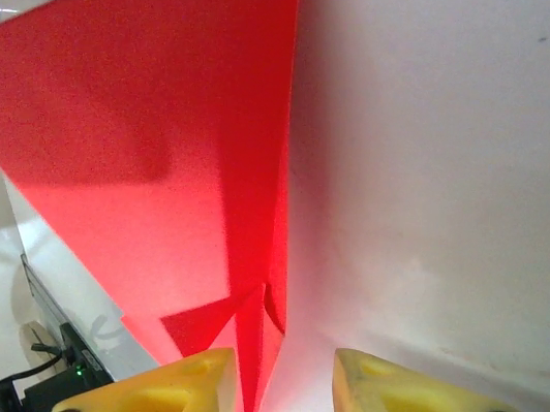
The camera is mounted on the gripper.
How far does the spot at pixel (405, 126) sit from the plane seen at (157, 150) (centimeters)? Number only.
6.1
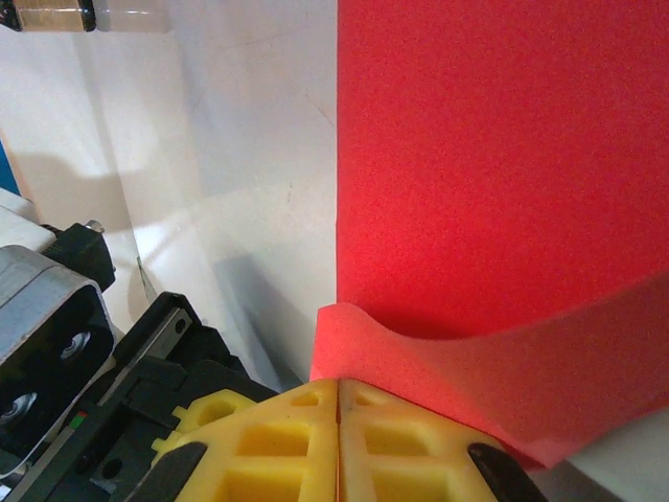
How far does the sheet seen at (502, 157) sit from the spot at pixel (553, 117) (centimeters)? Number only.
0.9
